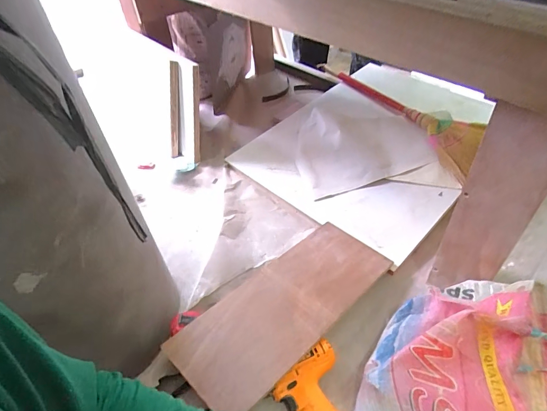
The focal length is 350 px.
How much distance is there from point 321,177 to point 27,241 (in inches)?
27.50

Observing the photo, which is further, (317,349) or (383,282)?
(383,282)

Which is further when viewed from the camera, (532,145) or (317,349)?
(317,349)

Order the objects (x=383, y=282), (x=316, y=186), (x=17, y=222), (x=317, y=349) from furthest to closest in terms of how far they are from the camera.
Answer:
1. (x=316, y=186)
2. (x=383, y=282)
3. (x=317, y=349)
4. (x=17, y=222)

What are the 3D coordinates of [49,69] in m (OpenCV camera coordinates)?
(-0.202, -0.123, 0.329)

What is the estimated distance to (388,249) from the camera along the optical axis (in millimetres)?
782

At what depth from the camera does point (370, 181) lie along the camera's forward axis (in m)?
0.93

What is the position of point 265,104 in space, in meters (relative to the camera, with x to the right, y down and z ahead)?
(-0.026, -0.385, 1.336)

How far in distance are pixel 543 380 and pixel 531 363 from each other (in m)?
0.03

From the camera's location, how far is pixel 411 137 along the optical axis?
1.03 m

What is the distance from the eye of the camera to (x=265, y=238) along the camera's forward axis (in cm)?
83.7

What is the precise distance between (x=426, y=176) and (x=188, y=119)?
692mm

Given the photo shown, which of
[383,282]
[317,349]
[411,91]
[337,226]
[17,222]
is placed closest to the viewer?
[17,222]

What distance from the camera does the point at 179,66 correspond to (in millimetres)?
966

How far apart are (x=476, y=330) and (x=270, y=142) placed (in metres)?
0.74

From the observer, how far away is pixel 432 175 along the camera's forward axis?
92.7 cm

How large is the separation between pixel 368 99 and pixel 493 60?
0.85 m

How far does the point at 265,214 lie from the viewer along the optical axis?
2.940 ft

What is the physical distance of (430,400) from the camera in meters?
0.51

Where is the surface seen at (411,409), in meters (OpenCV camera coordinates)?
(0.206, 0.303, 0.503)

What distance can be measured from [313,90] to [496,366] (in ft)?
3.78

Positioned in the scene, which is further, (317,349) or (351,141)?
(351,141)

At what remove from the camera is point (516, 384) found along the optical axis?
1.631ft
